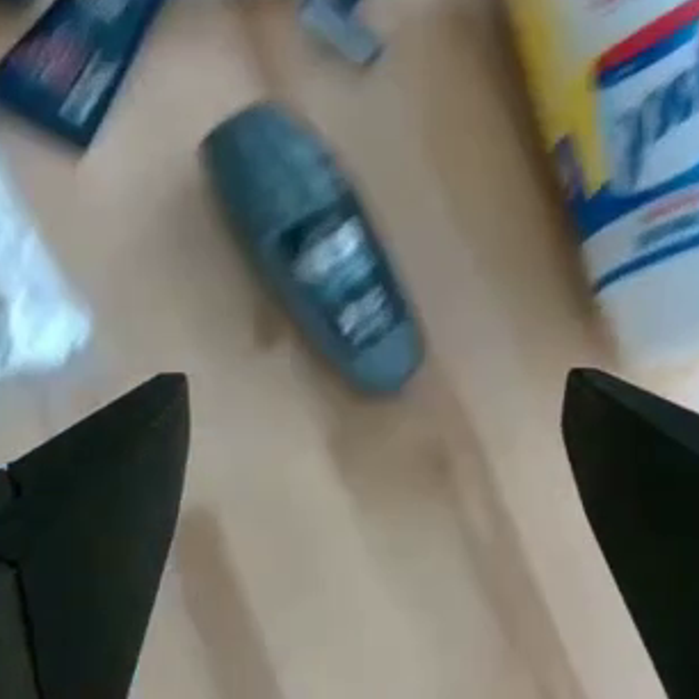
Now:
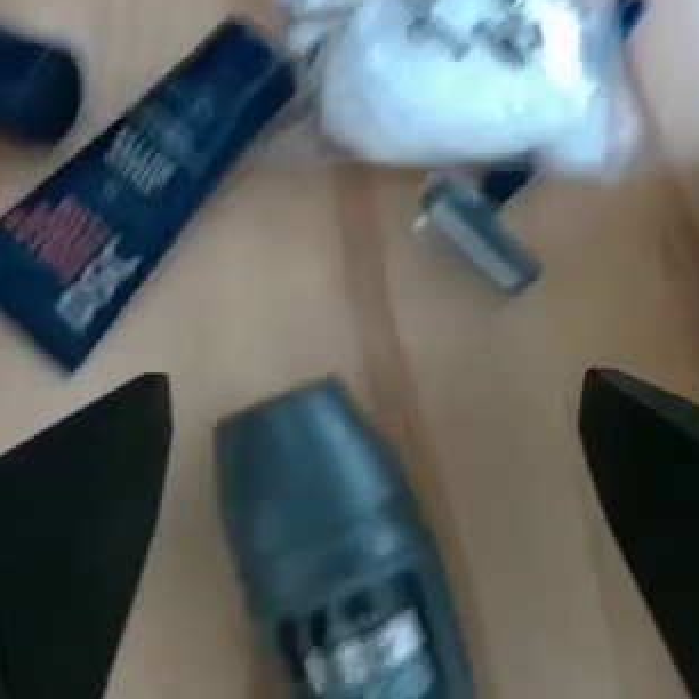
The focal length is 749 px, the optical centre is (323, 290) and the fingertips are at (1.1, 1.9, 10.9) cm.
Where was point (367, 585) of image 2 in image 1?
[322, 205]
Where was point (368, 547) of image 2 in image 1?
[315, 185]
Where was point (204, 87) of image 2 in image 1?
out of view
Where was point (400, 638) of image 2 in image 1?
[349, 236]
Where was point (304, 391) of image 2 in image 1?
[253, 109]
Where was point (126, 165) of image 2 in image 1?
[93, 3]
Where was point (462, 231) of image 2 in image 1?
[327, 28]
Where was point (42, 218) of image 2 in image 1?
[39, 49]
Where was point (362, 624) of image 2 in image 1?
[325, 230]
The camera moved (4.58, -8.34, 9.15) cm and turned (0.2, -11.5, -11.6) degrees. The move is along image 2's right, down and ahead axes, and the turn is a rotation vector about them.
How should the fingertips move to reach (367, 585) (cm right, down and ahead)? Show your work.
Same point in image 1: (322, 205)
Lens distortion: small
Corrected for the turn = (322, 205) rotated by (-0.2, 11.5, 11.6) degrees = (491, 223)
Disparity in y = 223 − 585 = -362 px
Pixels from centre = 223 − 290 = -67 px
Depth = (focal length × move down − pixels from centre × move ahead) / disparity = (749 × (-8.34) − (-67) × 9.15) / (-362) = (-6246.66 − (-613.05)) / (-362) = -5633.61 / (-362) = 15.6 cm
Right of the camera = (x − centre x) × depth / focal length = (367 − 323) × 15.6 / 749 = 0.9 cm
Down from the camera = (y − centre y) × depth / focal length = (585 − 290) × 15.6 / 749 = 6.1 cm
Offset = (right, down, depth) − fingertips = (0.9, 6.1, 15.6) − (1.1, 1.9, 10.9) = (-0.2, 4.2, 4.7) cm
Between the fingers? no
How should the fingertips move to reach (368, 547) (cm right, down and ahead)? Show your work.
Same point in image 1: (315, 185)
Lens distortion: small
Corrected for the turn = (315, 185) rotated by (-0.2, 11.5, 11.6) degrees = (488, 201)
Disparity in y = 201 − 547 = -346 px
Pixels from centre = 201 − 290 = -89 px
Depth = (focal length × move down − pixels from centre × move ahead) / disparity = (749 × (-8.34) − (-89) × 9.15) / (-346) = (-6246.66 − (-814.35)) / (-346) = -5432.31 / (-346) = 15.7 cm
Right of the camera = (x − centre x) × depth / focal length = (368 − 323) × 15.7 / 749 = 0.9 cm
Down from the camera = (y − centre y) × depth / focal length = (547 − 290) × 15.7 / 749 = 5.4 cm
Offset = (right, down, depth) − fingertips = (0.9, 5.4, 15.7) − (1.1, 1.9, 10.9) = (-0.2, 3.5, 4.8) cm
Between the fingers? no
